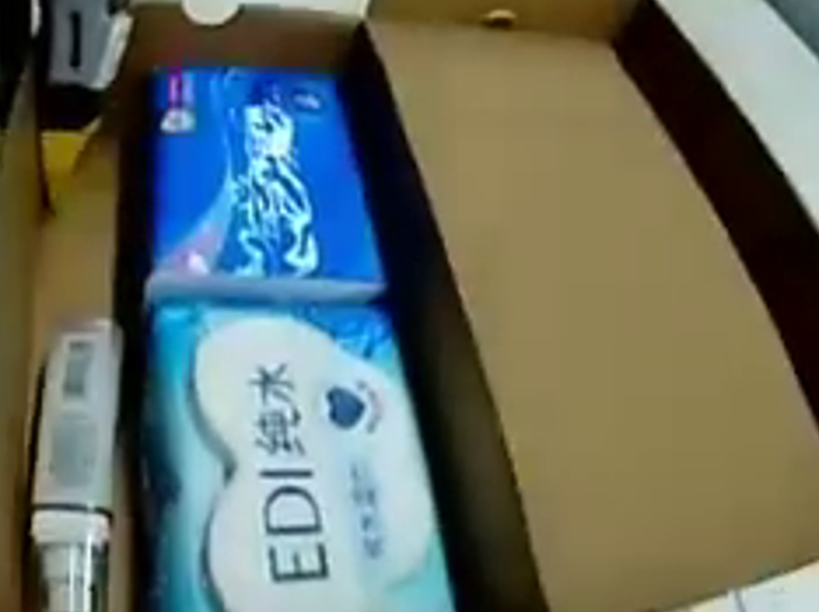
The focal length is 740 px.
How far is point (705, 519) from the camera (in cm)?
21.7
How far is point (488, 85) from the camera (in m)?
0.325
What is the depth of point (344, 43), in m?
0.347
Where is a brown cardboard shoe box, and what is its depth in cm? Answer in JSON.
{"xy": [666, 417], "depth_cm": 23.7}
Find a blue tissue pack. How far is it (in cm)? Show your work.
Pixel: (292, 505)
Opposite edges: (149, 485), (429, 480)
Size in the image = √((429 - 149)² + (485 - 480)²) = 280 px
Actual size ≈ 9.2 cm
Distance from the camera = focal length × actual size / size in the image = 740 × 9.2 / 280 = 24.3 cm
